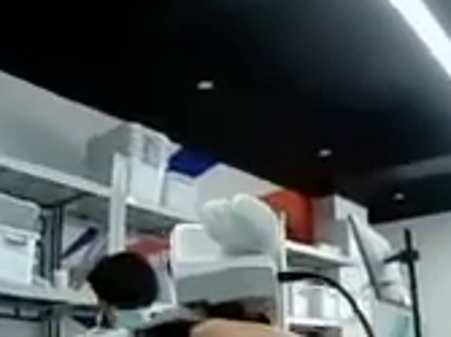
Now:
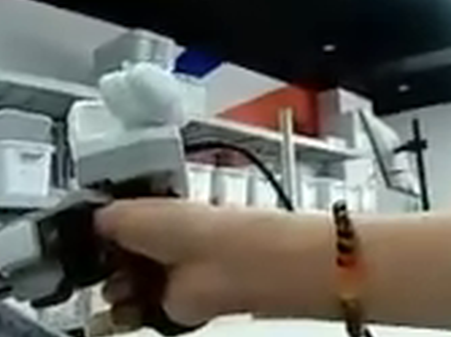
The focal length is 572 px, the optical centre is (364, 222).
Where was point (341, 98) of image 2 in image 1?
[336, 205]
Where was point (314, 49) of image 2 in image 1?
[310, 154]
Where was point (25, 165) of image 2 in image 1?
[8, 251]
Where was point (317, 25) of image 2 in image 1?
[313, 129]
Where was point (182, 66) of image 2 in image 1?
[177, 164]
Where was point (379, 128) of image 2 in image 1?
[370, 236]
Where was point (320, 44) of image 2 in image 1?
[316, 148]
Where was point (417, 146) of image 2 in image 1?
[408, 257]
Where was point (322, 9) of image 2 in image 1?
[318, 113]
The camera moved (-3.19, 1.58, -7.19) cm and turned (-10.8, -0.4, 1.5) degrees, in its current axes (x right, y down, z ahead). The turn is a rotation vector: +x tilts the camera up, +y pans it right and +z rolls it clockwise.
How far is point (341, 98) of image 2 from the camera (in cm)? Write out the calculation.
In image 1: (336, 205)
Lens distortion: small
Without the rotation = (336, 205) rotated by (10.8, 0.4, -1.5) degrees = (338, 96)
Disparity in x = 338 - 341 = -3 px, too small to triangulate
Depth by eye ≈ 518.7 cm
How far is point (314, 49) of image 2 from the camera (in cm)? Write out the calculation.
In image 1: (310, 154)
Lens distortion: too large to triangulate
Depth by eye ≈ 462.9 cm
